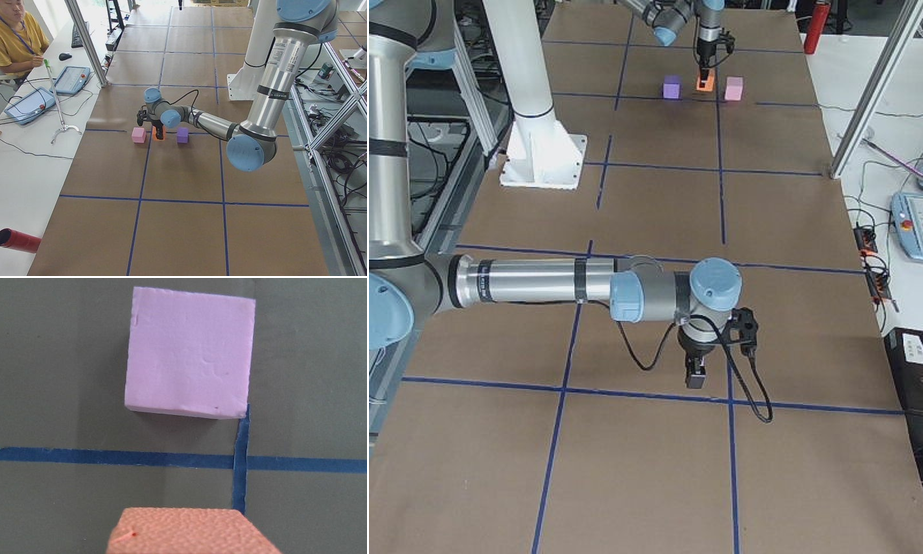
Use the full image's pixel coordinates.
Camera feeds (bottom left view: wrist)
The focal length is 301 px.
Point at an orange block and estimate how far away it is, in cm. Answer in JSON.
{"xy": [195, 550], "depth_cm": 8.7}
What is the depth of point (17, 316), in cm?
19.7
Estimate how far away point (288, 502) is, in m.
0.211
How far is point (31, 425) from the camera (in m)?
0.199
